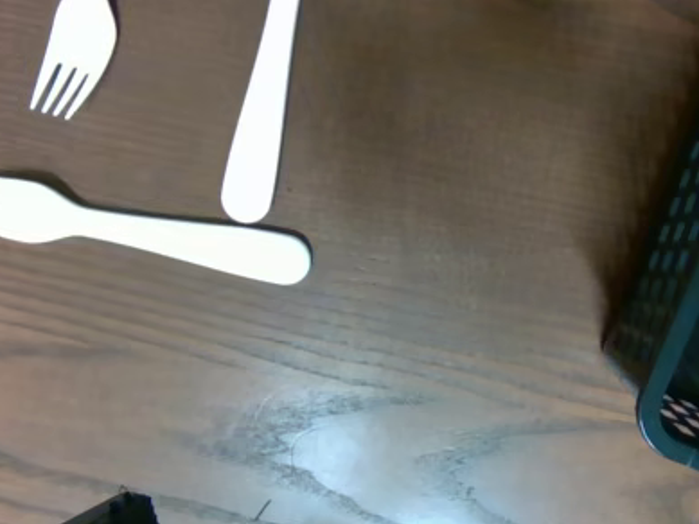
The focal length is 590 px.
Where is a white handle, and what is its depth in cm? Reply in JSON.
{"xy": [265, 255], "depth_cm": 26.5}
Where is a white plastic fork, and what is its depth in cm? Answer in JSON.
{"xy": [13, 209], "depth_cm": 25.7}
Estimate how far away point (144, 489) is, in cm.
27.9
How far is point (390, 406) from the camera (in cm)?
27.9
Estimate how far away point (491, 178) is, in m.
0.267
